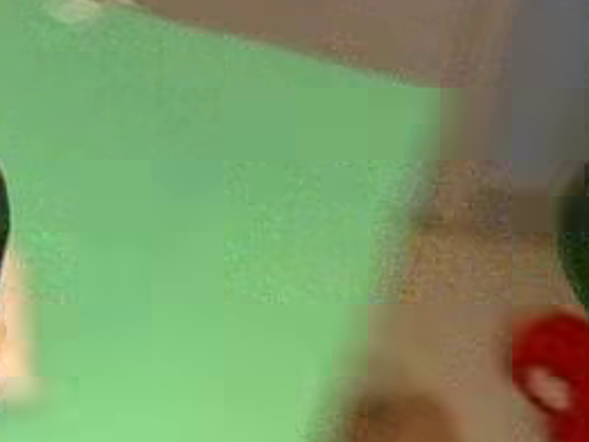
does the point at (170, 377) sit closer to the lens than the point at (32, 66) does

yes

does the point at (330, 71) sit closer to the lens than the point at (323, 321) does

no

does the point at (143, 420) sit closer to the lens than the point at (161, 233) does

yes

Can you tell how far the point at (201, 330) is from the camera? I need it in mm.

about 366 mm

